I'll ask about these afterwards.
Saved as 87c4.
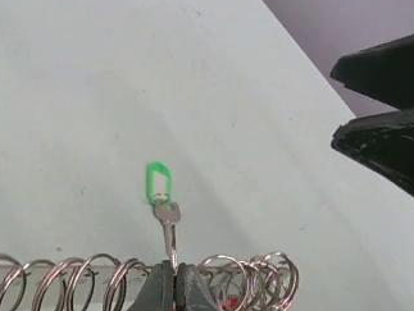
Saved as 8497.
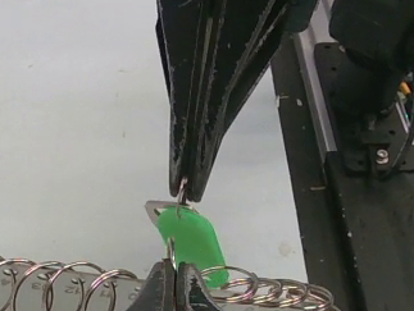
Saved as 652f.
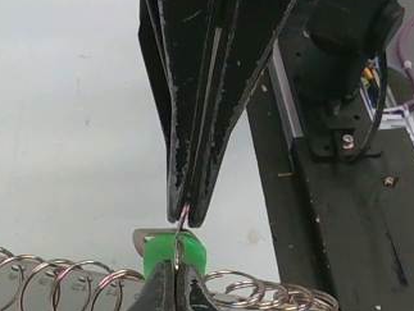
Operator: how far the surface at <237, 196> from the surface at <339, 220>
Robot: Taking depth into account, the surface at <237, 196> and the surface at <339, 220> are 0.091 m apart.
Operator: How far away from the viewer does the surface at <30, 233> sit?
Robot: The depth of the surface at <30, 233> is 0.415 m.
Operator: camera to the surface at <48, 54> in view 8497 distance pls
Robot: The camera depth at the surface at <48, 54> in view 8497 is 0.617 m.
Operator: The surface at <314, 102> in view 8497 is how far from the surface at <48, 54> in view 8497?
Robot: The distance separating the surface at <48, 54> in view 8497 and the surface at <314, 102> in view 8497 is roughly 0.322 m.
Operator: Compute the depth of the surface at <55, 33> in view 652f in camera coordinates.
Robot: Looking through the camera, the surface at <55, 33> in view 652f is about 0.594 m away.
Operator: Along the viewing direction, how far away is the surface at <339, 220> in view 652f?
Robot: The z-distance from the camera to the surface at <339, 220> in view 652f is 0.442 m.
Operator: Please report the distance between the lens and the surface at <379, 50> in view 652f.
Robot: The camera sees the surface at <379, 50> in view 652f at a depth of 0.456 m.
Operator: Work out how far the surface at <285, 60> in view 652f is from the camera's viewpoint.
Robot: The distance between the lens and the surface at <285, 60> in view 652f is 0.574 m.
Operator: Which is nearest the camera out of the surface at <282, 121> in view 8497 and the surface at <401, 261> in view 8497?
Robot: Of the surface at <282, 121> in view 8497 and the surface at <401, 261> in view 8497, the lower depth value goes to the surface at <401, 261> in view 8497.
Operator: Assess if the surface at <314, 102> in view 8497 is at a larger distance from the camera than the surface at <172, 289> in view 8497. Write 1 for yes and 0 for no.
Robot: 1
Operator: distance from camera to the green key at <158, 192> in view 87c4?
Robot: Relative to the camera, the green key at <158, 192> in view 87c4 sits at a depth of 0.429 m.
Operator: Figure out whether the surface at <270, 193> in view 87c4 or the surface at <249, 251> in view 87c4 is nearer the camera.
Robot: Between the surface at <249, 251> in view 87c4 and the surface at <270, 193> in view 87c4, the one closer to the camera is the surface at <249, 251> in view 87c4.
